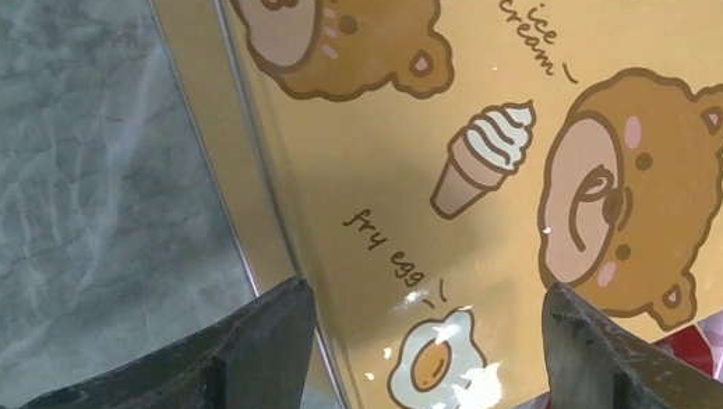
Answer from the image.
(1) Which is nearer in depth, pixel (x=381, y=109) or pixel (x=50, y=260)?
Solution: pixel (x=381, y=109)
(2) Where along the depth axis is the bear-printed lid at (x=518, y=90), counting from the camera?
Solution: about 150 mm
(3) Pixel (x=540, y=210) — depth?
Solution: about 161 mm
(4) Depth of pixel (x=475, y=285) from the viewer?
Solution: about 160 mm
